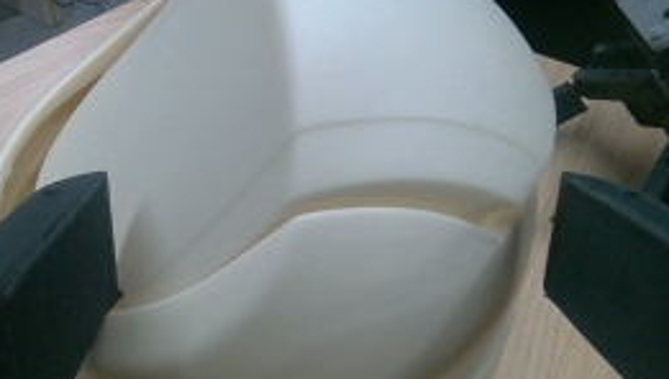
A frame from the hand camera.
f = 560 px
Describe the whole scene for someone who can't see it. A smooth, curved, off-white object with stepped ridges fills most of the view, resting on a light wood-grain surface. Two dark gripper fingers reach in from the left and right edges. Some black mechanical-looking parts are visible at the upper right, and a bit of the background shows at the upper left.
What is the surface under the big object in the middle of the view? A light wood-grain surface
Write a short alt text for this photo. A large, smooth off-white moulded object seen close up between two dark gripper fingers.
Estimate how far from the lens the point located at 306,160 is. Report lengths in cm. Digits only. 8.8
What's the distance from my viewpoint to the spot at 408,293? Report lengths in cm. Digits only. 9.2
